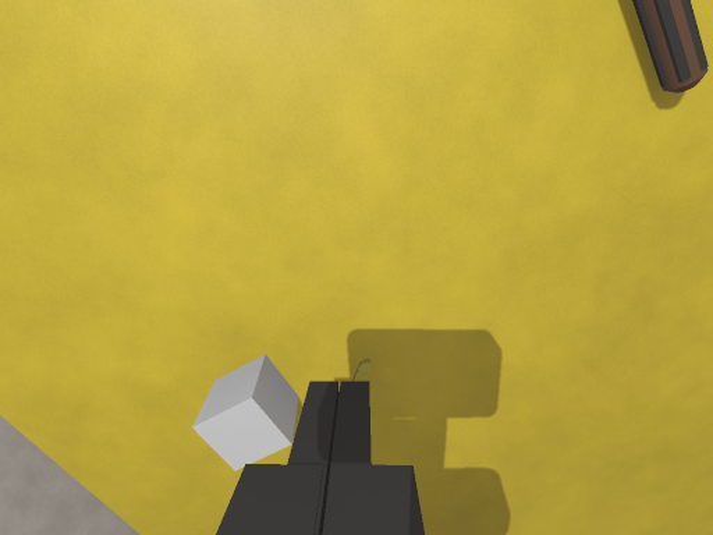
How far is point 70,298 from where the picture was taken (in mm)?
158

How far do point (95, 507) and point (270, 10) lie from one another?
699mm

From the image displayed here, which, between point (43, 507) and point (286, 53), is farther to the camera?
point (43, 507)

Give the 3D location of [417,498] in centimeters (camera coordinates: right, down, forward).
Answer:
(1.4, 5.5, 8.4)

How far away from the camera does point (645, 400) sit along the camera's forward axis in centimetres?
19.8

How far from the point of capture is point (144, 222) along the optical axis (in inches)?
5.81

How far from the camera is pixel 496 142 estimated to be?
14.3 centimetres

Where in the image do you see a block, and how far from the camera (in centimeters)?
(248, 414), 14.9 centimeters

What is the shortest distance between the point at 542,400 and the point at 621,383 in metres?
0.04

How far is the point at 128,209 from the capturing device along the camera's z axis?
0.477 ft

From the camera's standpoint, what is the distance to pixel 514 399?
0.631 feet

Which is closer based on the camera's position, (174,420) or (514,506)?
(174,420)

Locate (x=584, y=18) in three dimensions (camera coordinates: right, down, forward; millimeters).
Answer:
(83, -91, 129)

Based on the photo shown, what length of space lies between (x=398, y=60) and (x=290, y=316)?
0.12 meters

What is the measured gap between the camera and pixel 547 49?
0.433ft

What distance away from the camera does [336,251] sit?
0.16m

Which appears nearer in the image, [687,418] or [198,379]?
[198,379]

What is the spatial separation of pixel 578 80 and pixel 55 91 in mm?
196
